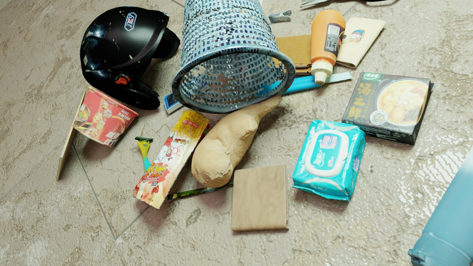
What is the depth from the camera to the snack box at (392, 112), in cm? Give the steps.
Opposite edges: (352, 92), (424, 115)
Physical size across the line of sight ≈ 12.7 cm
Apparent size = √((424 − 352)² + (115 − 92)²) = 76 px
Focal length ≈ 340 px
Depth = focal length × physical size / apparent size = 340 × 12.7 / 76 = 56.8 cm
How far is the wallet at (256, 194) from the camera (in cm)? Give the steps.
Opposite edges: (259, 167), (259, 230)
Physical size across the line of sight ≈ 11.1 cm
Apparent size = 230 − 167 = 63 px
Depth = focal length × physical size / apparent size = 340 × 11.1 / 63 = 59.9 cm
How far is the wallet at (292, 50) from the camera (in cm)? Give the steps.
Opposite edges: (296, 35), (296, 74)
Physical size across the line of sight ≈ 8.5 cm
Apparent size = 74 − 35 = 39 px
Depth = focal length × physical size / apparent size = 340 × 8.5 / 39 = 74.1 cm
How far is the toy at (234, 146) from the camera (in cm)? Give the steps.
Opposite edges: (274, 96), (214, 187)
Physical size across the line of sight ≈ 20.9 cm
Apparent size = √((274 − 214)² + (187 − 96)²) = 109 px
Depth = focal length × physical size / apparent size = 340 × 20.9 / 109 = 65.2 cm
